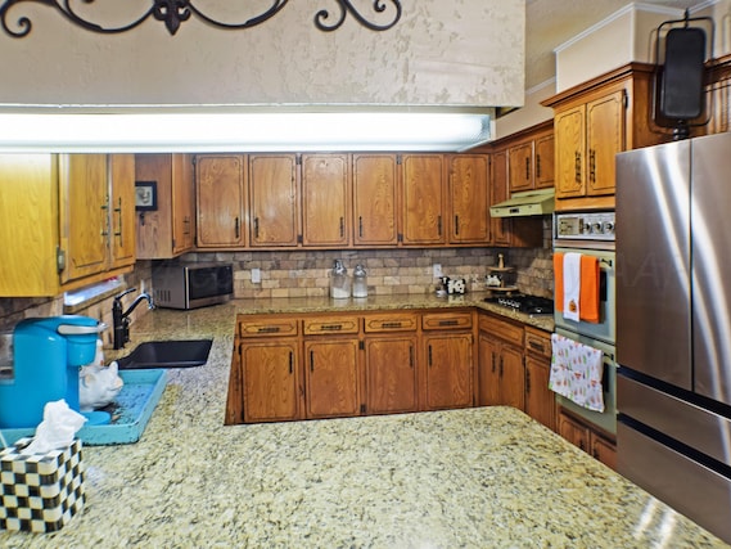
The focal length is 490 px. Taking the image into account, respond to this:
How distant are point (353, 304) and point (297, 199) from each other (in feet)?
3.31

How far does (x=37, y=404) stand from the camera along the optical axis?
1.38m

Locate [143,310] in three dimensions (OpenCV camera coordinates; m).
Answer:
(-1.64, 0.27, 3.60)

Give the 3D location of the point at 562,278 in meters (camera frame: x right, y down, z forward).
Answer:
(1.14, 0.02, 2.81)

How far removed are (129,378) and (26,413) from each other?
0.50 m

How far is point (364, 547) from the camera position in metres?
0.86

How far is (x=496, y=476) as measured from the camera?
110 cm

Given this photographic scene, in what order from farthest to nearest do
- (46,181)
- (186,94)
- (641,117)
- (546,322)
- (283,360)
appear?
(283,360), (546,322), (641,117), (46,181), (186,94)

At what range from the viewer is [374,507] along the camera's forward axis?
985 mm

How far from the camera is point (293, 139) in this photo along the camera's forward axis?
2.46 ft

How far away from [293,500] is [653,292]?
184cm

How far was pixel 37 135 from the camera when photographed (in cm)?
68

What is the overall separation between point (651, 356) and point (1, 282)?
2.40m

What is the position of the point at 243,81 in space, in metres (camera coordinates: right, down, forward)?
(-0.15, -0.24, 0.61)

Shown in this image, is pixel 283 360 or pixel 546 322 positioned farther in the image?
pixel 283 360

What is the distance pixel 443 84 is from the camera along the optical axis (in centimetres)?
64

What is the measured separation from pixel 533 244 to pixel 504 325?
0.87 m

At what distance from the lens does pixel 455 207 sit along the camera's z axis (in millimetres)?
4274

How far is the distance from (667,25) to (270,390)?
11.2ft

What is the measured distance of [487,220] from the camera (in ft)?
14.1

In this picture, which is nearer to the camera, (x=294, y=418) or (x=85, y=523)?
(x=85, y=523)

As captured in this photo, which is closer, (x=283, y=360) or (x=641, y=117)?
(x=641, y=117)

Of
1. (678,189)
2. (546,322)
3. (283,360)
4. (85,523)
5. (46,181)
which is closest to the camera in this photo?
(85,523)
